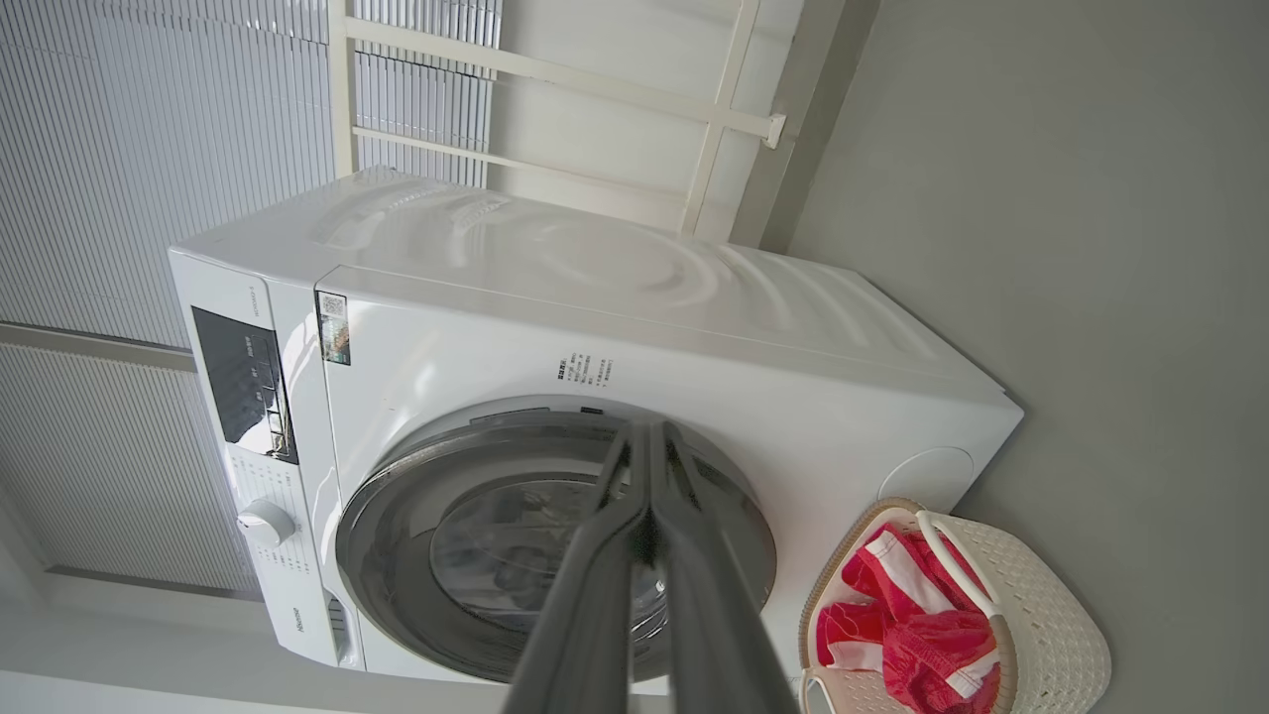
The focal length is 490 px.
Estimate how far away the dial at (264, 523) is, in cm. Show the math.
Actual size ≈ 5.5 cm
Endpoints: (246, 505), (283, 542)
Apparent size = √((283 − 246)² + (542 − 505)²) = 52 px
Distance = focal length × actual size ÷ apparent size = 490 × 5.5 ÷ 52 = 51.8 cm
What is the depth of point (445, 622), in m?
0.622
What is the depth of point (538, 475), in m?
0.487
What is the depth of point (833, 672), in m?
0.617
